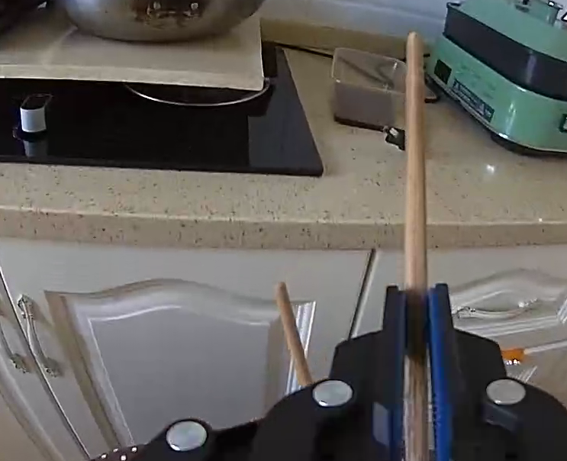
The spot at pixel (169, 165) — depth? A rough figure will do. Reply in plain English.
From the lens, the spot at pixel (169, 165) is about 463mm away.
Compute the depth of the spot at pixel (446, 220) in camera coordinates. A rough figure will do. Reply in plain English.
The photo places the spot at pixel (446, 220) at a depth of 450mm.
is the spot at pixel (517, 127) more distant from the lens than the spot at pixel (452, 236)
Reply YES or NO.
YES
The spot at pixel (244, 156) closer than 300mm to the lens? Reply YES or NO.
NO
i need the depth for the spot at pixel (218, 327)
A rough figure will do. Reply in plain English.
The distance between the lens and the spot at pixel (218, 327) is 515mm.
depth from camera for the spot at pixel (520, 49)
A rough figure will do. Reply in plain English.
The spot at pixel (520, 49) is at a depth of 538mm.
